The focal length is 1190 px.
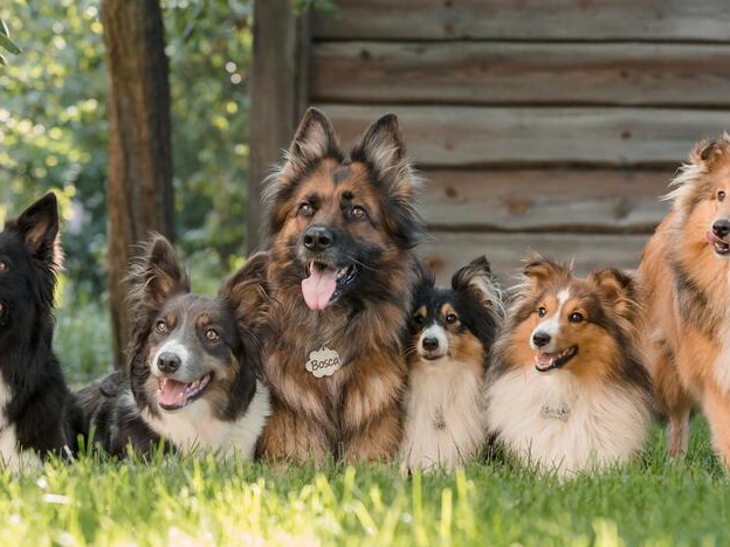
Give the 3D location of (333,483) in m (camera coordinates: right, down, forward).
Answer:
(-0.11, 0.78, 4.41)

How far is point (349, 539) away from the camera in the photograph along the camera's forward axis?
11.3 feet

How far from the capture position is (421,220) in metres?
5.64

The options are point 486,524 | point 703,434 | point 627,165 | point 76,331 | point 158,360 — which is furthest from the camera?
point 76,331

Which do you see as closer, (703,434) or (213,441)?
(213,441)

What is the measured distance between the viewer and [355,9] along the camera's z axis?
343 inches

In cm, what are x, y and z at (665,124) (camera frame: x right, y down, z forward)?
(218, -109, 866)

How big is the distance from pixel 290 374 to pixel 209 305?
0.49m

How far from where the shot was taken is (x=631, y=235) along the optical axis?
8.74m

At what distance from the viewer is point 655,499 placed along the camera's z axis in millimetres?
4214

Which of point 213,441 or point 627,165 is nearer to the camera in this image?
point 213,441

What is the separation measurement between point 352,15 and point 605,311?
413cm

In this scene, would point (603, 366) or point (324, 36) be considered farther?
point (324, 36)

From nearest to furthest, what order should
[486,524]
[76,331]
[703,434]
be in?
[486,524], [703,434], [76,331]

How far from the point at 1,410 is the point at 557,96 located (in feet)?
16.7

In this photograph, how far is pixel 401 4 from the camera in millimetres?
8696

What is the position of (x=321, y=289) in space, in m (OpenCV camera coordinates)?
(-0.19, 0.07, 5.19)

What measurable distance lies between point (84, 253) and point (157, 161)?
1459cm

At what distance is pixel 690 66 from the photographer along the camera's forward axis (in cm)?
866

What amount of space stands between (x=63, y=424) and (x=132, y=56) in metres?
3.28

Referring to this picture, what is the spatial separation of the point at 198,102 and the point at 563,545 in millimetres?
13058

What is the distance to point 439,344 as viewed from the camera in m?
5.37

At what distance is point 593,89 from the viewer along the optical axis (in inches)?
342
